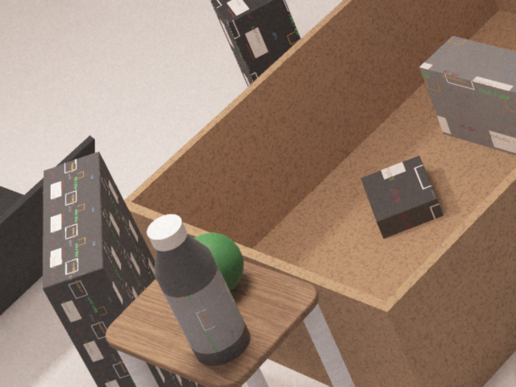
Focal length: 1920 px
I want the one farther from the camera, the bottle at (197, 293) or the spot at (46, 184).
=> The spot at (46, 184)
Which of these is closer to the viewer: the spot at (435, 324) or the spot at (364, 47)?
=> The spot at (435, 324)
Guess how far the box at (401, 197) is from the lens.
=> 212 cm
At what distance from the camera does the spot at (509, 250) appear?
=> 187 cm
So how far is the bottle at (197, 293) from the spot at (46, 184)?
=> 36 cm
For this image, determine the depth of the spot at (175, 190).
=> 209 cm
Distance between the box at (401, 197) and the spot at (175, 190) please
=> 25 cm
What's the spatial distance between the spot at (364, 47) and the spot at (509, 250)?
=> 44 cm
